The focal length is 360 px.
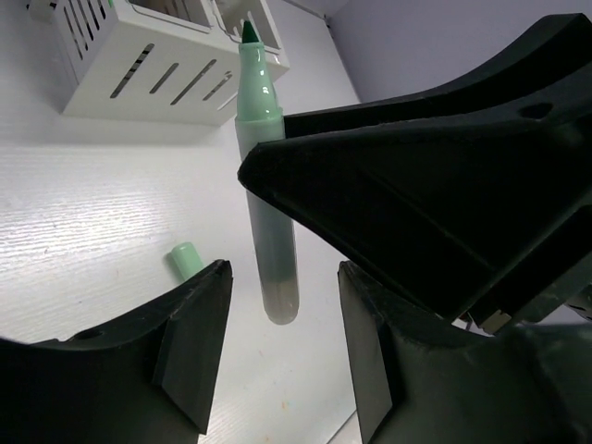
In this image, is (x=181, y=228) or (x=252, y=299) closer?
(x=181, y=228)

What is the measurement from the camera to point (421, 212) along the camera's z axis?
4.04 inches

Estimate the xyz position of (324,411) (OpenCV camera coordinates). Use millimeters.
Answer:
(30, 218, 426)

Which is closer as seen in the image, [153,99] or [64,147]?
[64,147]

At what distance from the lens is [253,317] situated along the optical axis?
0.398 meters

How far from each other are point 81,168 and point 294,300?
0.271 metres

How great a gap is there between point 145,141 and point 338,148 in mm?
329

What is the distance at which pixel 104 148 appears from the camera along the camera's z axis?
33.7 centimetres

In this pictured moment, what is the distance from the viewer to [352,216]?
107mm

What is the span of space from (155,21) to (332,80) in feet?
1.762

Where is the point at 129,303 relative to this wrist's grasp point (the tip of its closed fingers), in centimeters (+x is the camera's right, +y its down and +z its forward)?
(-13.9, 4.9, 15.8)

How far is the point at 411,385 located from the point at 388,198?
60mm

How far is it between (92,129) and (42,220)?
102mm

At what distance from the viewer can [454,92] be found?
12.2cm

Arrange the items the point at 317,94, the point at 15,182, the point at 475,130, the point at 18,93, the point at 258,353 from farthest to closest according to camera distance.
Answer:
1. the point at 317,94
2. the point at 258,353
3. the point at 18,93
4. the point at 15,182
5. the point at 475,130

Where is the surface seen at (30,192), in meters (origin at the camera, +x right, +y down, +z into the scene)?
(-0.211, -0.027, 0.281)

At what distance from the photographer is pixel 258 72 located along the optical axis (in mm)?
104

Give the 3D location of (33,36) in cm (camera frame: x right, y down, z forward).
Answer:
(-24.0, -17.2, 32.5)

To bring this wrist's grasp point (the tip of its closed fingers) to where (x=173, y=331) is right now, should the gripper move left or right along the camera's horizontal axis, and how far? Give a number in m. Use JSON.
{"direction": "left", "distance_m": 0.022}

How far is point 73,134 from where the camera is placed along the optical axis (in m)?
0.321

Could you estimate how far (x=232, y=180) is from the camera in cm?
44.4

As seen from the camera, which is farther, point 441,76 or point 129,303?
point 441,76

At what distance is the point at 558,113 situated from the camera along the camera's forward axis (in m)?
0.087

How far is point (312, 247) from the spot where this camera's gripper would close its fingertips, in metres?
0.365

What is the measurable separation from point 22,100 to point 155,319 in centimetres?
31.8

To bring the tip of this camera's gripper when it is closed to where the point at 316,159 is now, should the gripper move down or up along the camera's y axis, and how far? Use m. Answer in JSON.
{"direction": "up", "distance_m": 0.035}

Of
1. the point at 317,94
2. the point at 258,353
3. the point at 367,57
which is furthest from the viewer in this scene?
the point at 367,57
